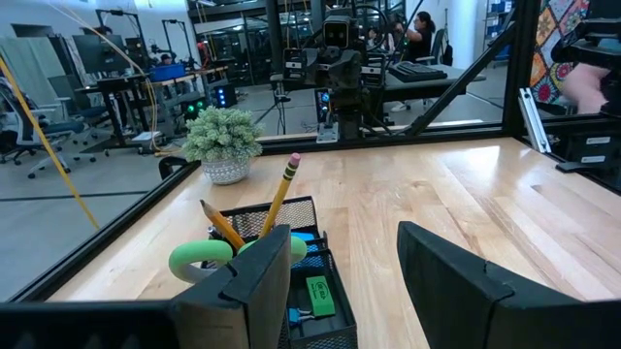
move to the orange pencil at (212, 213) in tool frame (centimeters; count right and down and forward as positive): (-7.3, 3.2, 7.8)
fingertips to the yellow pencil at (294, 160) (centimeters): 12.1
